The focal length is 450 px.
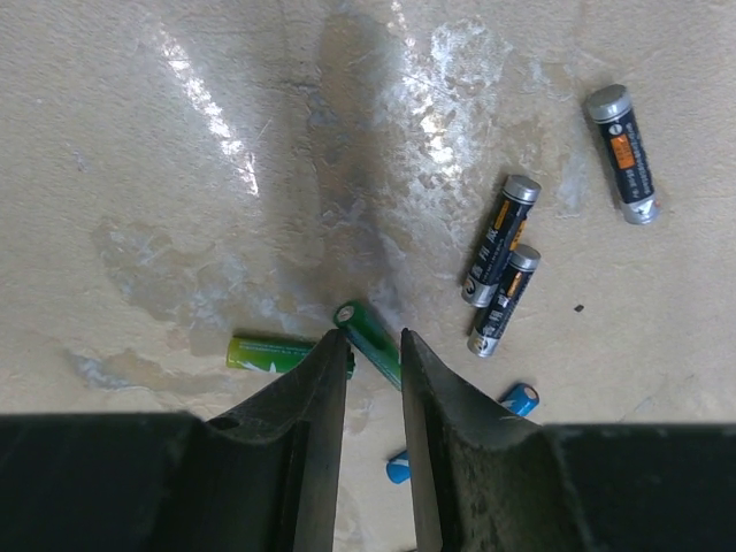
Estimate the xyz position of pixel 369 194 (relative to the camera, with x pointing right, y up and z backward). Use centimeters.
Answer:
(-0.2, 2.5, -12.9)

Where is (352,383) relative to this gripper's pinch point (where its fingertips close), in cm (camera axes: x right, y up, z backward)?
(-0.8, -2.1, -2.5)

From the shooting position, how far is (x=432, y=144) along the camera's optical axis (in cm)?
12.2

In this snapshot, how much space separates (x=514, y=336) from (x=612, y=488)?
0.144 m

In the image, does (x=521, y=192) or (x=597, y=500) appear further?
(x=521, y=192)

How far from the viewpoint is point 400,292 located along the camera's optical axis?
0.151 metres

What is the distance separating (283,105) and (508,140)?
61 mm

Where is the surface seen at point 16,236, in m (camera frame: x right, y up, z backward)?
(-0.100, 0.013, -0.124)

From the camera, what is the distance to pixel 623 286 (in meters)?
0.161

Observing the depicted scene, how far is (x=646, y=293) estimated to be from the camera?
0.164 m

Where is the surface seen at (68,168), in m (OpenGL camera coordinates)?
(-0.079, 0.029, -0.114)

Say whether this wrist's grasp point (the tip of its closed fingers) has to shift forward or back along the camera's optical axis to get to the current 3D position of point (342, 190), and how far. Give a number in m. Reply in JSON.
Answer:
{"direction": "back", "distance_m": 0.022}

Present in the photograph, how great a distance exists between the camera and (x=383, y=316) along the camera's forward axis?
6.15 inches

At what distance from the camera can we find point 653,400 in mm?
206

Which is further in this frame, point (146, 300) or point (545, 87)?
point (146, 300)

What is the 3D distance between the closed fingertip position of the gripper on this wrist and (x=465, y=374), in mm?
50

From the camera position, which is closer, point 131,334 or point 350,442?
point 131,334

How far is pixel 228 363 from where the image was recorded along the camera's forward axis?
14.9 centimetres

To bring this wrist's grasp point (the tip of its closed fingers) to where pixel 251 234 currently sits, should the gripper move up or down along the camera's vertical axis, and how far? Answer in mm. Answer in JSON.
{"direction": "up", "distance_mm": 32}

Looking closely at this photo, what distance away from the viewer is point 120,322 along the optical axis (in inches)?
5.72

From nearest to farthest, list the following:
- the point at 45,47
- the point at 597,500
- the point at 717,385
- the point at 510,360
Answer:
1. the point at 597,500
2. the point at 45,47
3. the point at 510,360
4. the point at 717,385

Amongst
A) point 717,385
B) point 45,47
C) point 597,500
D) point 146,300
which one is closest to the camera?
point 597,500

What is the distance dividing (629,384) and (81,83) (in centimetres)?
22.1

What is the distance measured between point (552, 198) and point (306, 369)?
89 millimetres

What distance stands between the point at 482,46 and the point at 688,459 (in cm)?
10.4

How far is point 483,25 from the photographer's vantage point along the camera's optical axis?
0.347 ft

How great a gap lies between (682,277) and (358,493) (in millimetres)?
172
